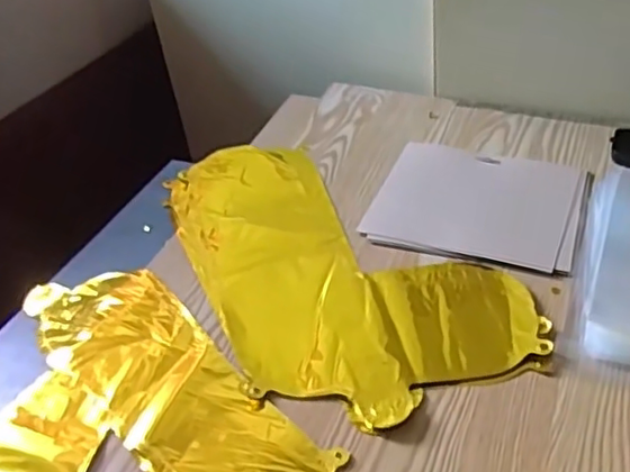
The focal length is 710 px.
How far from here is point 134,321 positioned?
67.0 centimetres

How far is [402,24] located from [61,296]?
823mm

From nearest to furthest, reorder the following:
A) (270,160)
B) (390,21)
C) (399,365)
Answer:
(399,365), (270,160), (390,21)

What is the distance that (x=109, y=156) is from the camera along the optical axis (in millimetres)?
1337

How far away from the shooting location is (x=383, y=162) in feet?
2.71

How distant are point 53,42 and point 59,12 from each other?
48 millimetres

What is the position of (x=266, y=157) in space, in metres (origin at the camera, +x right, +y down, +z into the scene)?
(-0.058, -0.093, 0.851)

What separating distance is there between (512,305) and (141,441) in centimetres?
32.9

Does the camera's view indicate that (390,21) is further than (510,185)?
Yes

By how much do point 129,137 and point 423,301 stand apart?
897 mm

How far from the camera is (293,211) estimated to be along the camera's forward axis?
2.529 feet

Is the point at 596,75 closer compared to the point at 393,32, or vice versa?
the point at 596,75

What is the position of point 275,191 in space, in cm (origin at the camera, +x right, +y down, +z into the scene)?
(-4.5, -5.0, 80.1)

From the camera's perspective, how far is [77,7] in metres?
1.21

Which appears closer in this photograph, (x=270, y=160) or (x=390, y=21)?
(x=270, y=160)

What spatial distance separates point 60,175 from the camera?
4.096 ft

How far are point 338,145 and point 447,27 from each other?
191mm

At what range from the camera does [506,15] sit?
0.83 meters

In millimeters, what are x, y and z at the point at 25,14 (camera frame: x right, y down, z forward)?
(-455, -349, 1127)

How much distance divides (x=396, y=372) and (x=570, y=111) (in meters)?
0.46

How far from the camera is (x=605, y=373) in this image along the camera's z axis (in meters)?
0.56

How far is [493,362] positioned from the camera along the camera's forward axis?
0.58 meters

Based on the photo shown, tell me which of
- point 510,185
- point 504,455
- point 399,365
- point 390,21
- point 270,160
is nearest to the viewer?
point 504,455
